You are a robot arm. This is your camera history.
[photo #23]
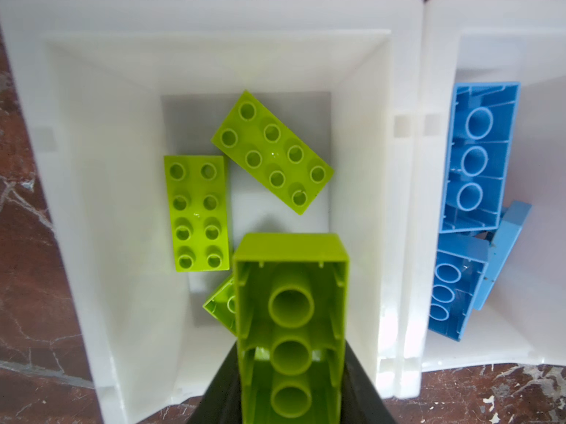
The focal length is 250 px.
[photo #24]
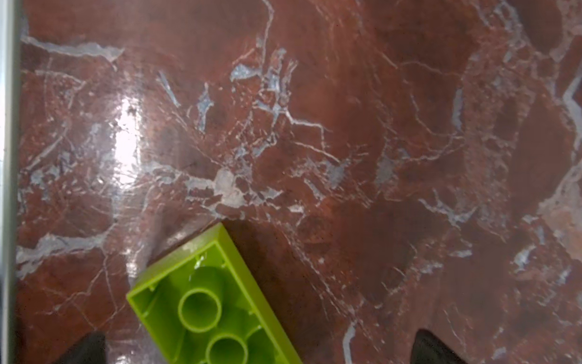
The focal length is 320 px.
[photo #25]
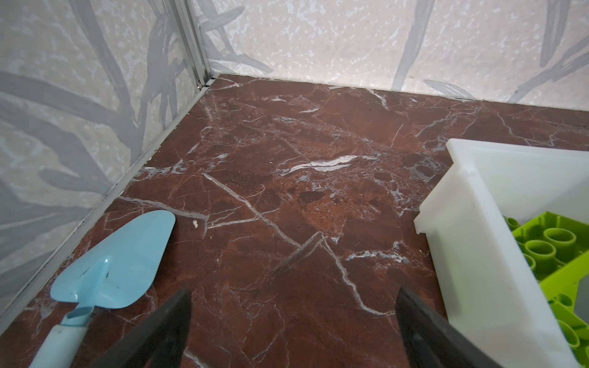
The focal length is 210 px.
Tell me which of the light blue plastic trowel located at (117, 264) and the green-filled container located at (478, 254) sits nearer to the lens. green-filled container
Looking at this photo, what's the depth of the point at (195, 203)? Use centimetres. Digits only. 22.0
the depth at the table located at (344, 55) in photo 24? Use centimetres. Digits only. 11.4
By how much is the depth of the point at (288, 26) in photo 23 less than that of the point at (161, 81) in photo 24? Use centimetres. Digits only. 3.2
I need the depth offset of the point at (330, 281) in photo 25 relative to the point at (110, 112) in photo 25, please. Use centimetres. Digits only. -10.6
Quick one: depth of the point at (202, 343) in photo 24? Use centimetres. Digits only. 10.1
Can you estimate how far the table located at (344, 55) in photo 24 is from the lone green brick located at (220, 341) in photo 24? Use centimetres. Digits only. 9.9
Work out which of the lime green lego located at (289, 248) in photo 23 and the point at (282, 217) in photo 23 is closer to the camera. lime green lego located at (289, 248) in photo 23
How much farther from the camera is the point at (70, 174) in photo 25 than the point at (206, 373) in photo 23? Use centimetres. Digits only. 10.2
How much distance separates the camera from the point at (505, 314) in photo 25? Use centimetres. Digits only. 10.4
